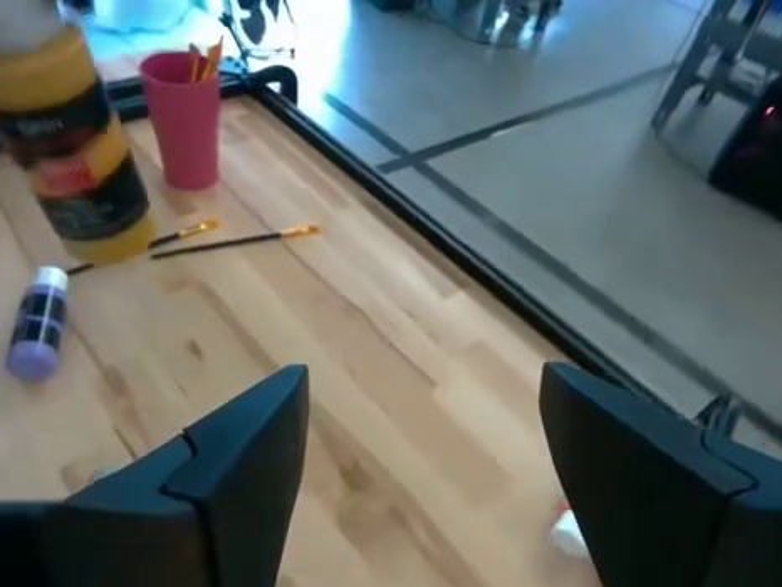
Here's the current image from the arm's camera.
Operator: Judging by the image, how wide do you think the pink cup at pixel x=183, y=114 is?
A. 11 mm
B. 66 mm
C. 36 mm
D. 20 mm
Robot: B
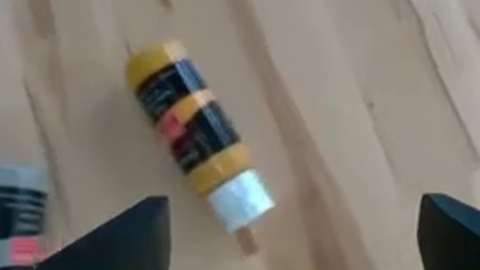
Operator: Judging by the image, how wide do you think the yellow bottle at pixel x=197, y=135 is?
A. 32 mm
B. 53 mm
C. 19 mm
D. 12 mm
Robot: A
